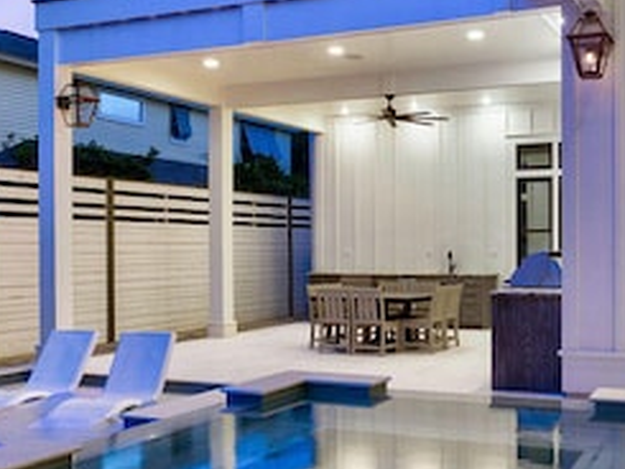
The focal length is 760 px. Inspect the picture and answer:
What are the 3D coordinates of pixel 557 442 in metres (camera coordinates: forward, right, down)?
(3.93, 1.34, 1.13)

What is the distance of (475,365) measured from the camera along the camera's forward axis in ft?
24.7

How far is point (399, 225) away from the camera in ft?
38.8

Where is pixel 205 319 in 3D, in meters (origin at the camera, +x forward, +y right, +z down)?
(11.25, -1.42, 1.22)

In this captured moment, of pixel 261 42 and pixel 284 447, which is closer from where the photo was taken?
pixel 284 447

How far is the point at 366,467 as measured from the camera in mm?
3863

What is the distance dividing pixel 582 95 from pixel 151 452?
3800mm

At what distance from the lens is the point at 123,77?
29.3ft

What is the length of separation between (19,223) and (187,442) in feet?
17.8

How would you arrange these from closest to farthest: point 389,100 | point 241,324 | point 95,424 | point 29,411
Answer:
point 95,424 < point 29,411 < point 389,100 < point 241,324

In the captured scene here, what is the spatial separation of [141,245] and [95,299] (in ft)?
3.30

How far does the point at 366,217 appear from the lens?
12.1 meters

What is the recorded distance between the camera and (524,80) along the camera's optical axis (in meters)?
8.28

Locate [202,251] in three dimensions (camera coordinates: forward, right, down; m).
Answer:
(11.28, -1.46, 0.25)

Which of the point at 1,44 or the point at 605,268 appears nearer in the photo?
the point at 605,268

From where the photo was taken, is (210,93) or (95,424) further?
(210,93)

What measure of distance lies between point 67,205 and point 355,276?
4.83 m

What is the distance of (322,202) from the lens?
1245 centimetres

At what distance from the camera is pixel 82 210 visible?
9.43m

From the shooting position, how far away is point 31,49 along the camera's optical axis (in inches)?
524

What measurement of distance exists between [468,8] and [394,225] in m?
6.18

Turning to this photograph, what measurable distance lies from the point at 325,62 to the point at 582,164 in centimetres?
400

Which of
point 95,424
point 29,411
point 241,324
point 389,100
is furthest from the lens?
point 241,324
